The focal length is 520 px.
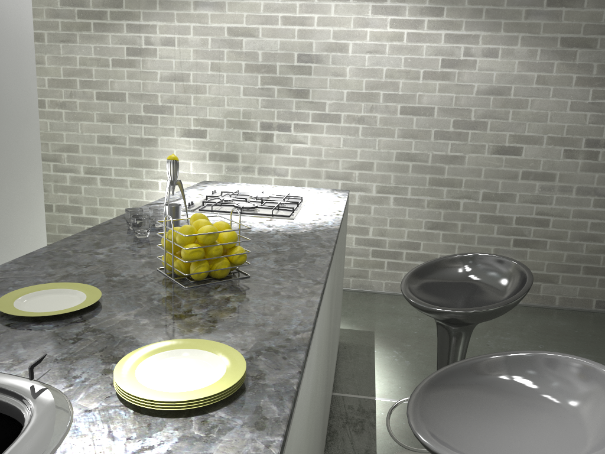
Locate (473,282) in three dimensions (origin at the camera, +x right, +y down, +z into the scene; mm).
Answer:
(655, 214, 2006)

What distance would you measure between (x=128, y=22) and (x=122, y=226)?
107 inches

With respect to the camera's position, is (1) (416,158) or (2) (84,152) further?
(2) (84,152)

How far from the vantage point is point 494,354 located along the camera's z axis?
130cm

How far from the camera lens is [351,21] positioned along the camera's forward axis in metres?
3.87

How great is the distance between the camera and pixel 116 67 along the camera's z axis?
4168mm

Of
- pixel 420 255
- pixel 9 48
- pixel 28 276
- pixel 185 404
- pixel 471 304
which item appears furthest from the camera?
pixel 420 255

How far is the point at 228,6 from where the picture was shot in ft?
13.0

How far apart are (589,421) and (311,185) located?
323cm

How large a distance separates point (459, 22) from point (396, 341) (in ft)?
7.59

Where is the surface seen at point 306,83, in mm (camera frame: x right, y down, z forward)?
(29, -1100, 4008)

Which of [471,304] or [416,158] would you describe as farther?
[416,158]

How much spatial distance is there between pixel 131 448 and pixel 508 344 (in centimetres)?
318

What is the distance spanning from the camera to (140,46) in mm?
4109

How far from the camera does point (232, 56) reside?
4035mm

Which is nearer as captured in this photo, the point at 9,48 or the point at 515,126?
the point at 9,48

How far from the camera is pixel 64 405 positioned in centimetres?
80

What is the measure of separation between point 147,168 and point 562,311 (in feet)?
11.5

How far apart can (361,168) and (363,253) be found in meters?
0.69

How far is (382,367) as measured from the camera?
3.04 meters

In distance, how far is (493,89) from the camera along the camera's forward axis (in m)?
3.85

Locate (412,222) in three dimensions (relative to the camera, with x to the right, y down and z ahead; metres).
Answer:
(0.87, -0.03, 4.14)

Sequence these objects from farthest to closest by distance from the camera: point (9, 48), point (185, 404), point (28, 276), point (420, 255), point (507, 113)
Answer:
point (420, 255)
point (507, 113)
point (9, 48)
point (28, 276)
point (185, 404)
